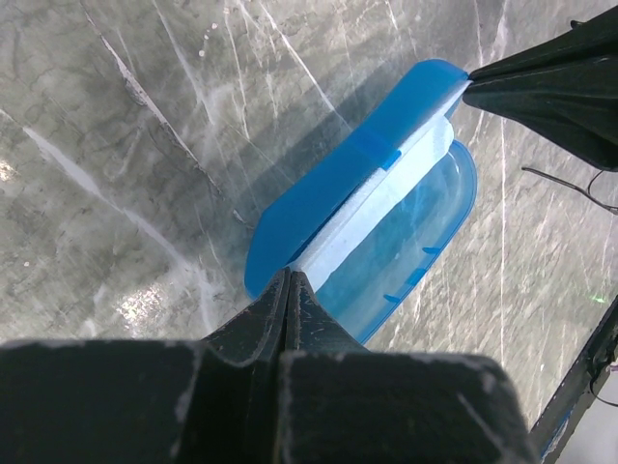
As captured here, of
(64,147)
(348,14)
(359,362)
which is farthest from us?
(348,14)

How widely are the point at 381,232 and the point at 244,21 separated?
0.464 feet

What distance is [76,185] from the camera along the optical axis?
0.145 m

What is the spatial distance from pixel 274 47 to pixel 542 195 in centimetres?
29.2

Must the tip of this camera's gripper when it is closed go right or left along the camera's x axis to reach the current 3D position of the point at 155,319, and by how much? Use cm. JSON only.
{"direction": "left", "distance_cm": 6.4}

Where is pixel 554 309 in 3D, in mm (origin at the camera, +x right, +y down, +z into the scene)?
(274, 83, 415)

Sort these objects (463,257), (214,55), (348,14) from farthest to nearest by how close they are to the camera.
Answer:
(463,257), (348,14), (214,55)

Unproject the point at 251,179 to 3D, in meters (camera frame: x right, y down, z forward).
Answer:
(-0.027, -0.027, 0.185)

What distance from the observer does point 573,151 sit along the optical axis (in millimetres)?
182

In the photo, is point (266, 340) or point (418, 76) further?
point (418, 76)

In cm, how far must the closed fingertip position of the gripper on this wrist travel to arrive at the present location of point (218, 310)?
6.1

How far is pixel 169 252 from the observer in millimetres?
171

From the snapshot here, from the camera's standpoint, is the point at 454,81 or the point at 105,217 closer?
the point at 105,217

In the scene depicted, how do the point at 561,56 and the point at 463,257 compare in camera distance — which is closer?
the point at 561,56

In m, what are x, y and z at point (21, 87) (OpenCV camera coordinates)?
(-0.100, -0.051, 0.130)

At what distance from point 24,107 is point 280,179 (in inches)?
4.22

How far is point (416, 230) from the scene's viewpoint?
0.259 meters

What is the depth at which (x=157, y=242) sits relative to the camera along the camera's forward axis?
167 mm

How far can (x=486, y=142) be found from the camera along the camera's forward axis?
0.924 ft

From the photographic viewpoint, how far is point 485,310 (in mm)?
333

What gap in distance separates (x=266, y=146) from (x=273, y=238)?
5.6 cm

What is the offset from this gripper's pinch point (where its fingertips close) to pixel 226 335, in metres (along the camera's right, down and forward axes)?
(-0.012, 0.005, -0.066)

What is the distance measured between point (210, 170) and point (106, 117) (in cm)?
4.6

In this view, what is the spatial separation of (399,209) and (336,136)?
6.9cm

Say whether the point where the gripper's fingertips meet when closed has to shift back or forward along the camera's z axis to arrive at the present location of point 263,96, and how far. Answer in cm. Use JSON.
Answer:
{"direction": "forward", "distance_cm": 3.0}

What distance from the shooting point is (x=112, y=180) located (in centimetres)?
15.2

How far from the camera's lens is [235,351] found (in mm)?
72
